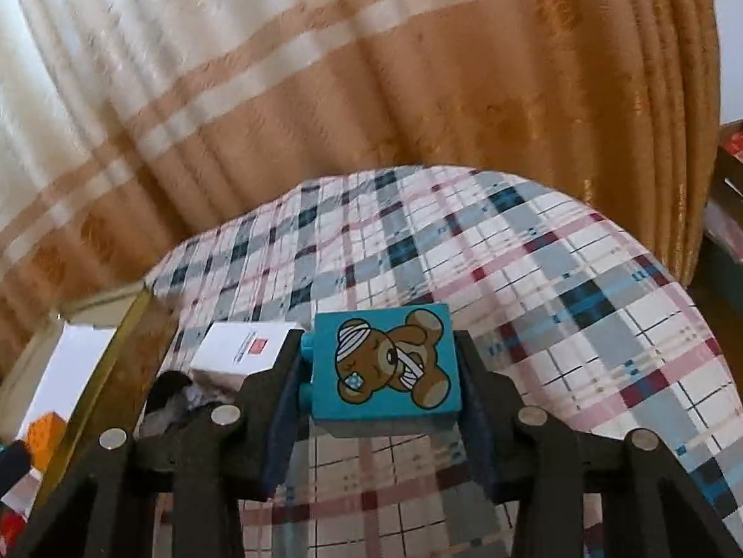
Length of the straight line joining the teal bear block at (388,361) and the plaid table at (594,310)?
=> About 5 inches.
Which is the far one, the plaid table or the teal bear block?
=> The plaid table.
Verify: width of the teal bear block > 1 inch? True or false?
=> True.
